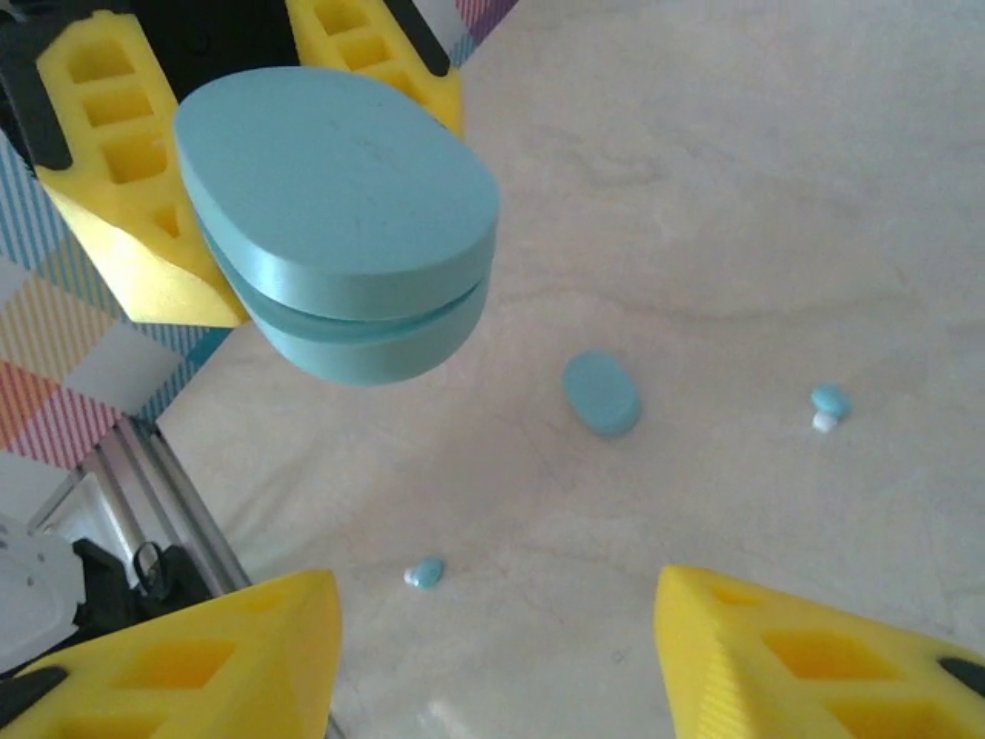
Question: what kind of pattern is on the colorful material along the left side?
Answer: it has a multicolored checked pattern with striped squares.

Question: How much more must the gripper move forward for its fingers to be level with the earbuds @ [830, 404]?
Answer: approx. 23.1 cm

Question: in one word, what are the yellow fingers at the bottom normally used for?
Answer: gripping

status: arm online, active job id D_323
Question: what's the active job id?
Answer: the active job id is D_323.

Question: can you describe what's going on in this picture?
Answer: a yellow gripper at the upper left is holding a rounded teal object with a groove around its side, above a pale surface. a smaller teal oval and two tiny teal and white pieces are lying on the surface. two more yellow gripper fingers show at the bottom, and there's colorful checked material on the left.

